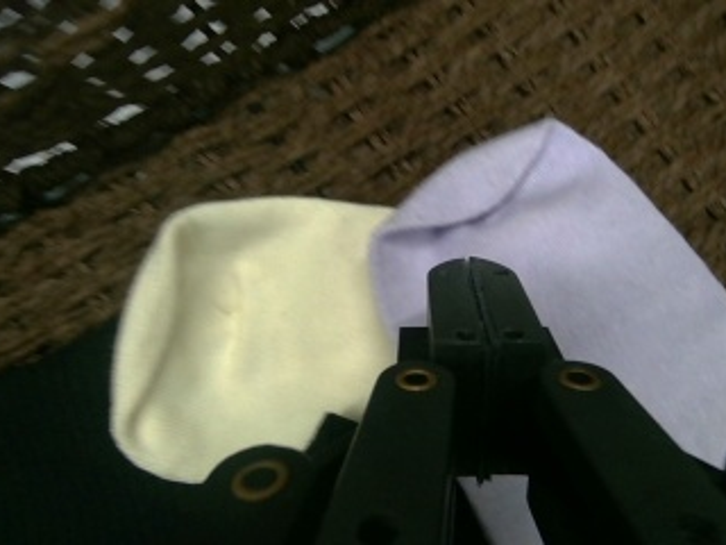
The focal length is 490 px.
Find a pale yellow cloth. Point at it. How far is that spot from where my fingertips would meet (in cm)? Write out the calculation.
Where the fingertips would meet: pixel (457, 305), depth ≈ 11.4 cm
Pale yellow cloth: pixel (241, 330), depth ≈ 12.9 cm
Forward = object depth − fingertip depth = 12.9 − 11.4 = 1.5 cm
Right of the fingertips ≈ -5.5 cm
Down from the fingertips ≈ 0.8 cm
Distance = √(forward² + right² + down²) = √(1.5² + (-5.5)² + 0.8²) = 5.8 cm
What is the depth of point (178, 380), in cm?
12.1
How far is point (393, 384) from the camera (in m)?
0.07
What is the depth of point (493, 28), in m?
0.17
